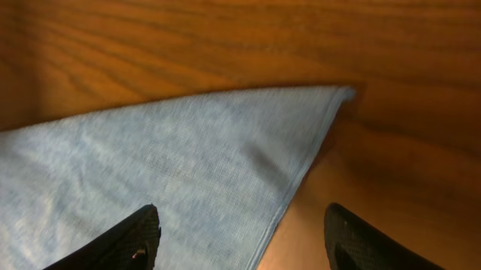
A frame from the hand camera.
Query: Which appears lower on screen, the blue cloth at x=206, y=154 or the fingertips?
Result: The fingertips.
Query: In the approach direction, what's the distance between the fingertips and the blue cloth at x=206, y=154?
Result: 59 mm.
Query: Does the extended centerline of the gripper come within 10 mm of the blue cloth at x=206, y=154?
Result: No.
